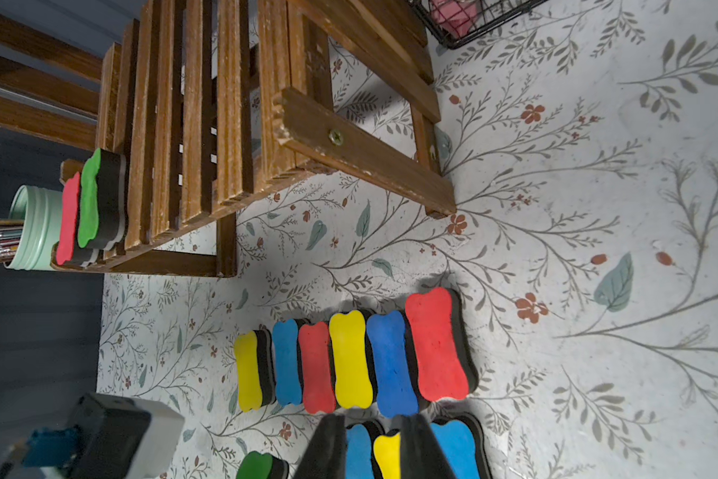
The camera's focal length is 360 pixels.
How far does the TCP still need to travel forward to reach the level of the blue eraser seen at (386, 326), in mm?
154 mm
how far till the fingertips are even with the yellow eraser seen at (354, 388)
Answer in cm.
14.1 cm
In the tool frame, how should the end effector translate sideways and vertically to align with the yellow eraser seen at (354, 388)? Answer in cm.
left: 1.8 cm and down: 14.8 cm
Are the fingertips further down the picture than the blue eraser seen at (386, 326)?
yes
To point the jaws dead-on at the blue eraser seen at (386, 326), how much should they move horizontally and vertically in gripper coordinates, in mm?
right: 7 mm and down: 99 mm
